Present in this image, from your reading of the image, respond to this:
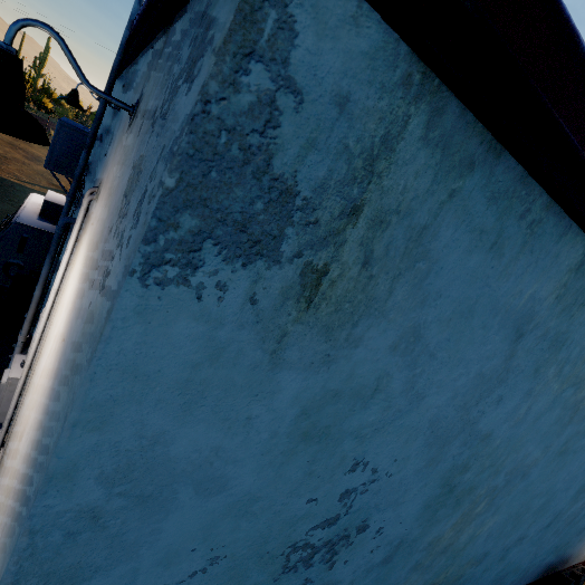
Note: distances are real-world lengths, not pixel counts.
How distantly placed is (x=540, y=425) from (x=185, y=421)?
2309 millimetres

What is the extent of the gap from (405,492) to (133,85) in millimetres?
2814

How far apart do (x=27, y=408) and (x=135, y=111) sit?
1.67 metres

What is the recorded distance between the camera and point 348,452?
4.86ft

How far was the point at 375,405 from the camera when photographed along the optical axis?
142cm

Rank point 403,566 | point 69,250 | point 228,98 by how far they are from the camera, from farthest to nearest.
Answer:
point 403,566 → point 69,250 → point 228,98

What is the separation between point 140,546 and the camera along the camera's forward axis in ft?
3.83

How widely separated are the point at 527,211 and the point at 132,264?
1314 millimetres

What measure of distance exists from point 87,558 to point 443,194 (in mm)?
1553

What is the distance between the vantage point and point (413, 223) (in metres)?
1.08

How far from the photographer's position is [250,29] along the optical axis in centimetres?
67

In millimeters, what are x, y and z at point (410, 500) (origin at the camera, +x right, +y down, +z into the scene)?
(621, 1106, 1963)

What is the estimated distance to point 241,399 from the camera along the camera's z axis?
1.08 m

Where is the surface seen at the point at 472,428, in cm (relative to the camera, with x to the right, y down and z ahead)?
(92, 69, 190)

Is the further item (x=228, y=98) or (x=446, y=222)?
(x=446, y=222)

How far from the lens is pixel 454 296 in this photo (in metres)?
1.33

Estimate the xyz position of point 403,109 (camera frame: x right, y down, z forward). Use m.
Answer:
(0.27, -0.45, 0.90)

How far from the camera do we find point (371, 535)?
1939 mm

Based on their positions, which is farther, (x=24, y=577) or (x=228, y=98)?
(x=24, y=577)

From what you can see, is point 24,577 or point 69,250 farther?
point 69,250

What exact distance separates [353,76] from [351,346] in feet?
2.55

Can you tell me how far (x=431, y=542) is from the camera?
240cm

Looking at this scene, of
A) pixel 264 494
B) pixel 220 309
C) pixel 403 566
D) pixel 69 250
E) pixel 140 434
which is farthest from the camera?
pixel 403 566
